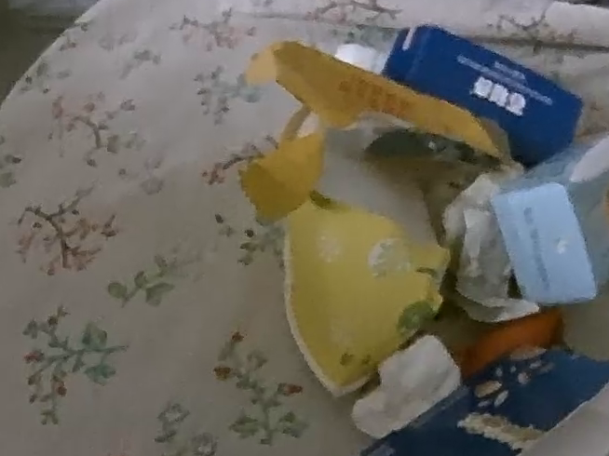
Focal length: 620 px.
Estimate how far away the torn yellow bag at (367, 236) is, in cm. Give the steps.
Real size ≈ 8.4 cm
Edge pixels: (241, 181), (445, 271)
Size in pixels = √((445 − 241)² + (271 − 181)²) = 223 px
Distance from the camera = focal length × real size ÷ size in pixels = 620 × 8.4 ÷ 223 = 23.4 cm
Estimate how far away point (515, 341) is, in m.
0.23
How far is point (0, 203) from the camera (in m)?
0.28
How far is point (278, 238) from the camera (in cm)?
27.3
